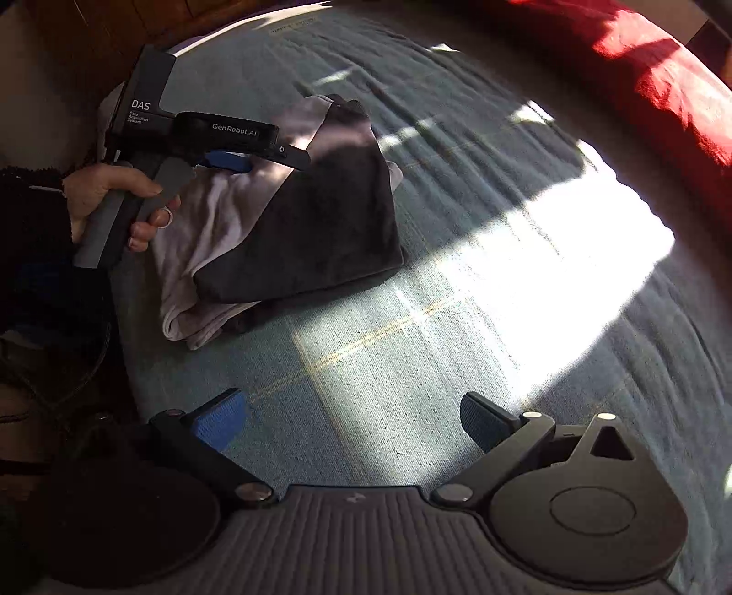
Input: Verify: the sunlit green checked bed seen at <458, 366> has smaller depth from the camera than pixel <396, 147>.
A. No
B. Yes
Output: B. Yes
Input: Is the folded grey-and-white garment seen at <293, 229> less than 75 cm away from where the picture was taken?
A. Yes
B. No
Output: A. Yes
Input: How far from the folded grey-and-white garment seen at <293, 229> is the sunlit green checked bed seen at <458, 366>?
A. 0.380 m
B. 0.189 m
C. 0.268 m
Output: B. 0.189 m
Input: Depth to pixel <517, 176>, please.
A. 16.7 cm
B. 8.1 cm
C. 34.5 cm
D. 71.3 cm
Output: C. 34.5 cm
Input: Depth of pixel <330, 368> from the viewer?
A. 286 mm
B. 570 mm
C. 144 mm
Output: A. 286 mm
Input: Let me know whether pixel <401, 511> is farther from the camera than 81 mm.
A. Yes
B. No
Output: B. No
